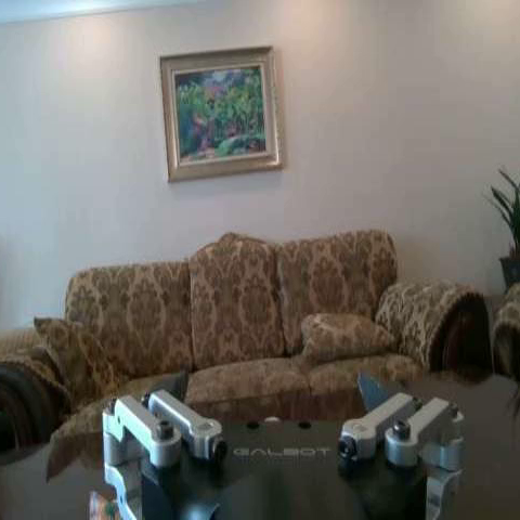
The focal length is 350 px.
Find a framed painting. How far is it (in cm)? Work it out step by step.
Location: (219, 94)
Edge pixels: (165, 118), (277, 109)
Span in pixels = √((277 − 165)² + (118 − 109)²) = 112 px
True span ≈ 78.5 cm
Distance = focal length × true span / span in pixels = 350 × 78.5 / 112 = 245.3 cm
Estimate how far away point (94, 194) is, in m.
2.42
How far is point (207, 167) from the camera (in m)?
2.46
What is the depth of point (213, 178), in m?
2.48
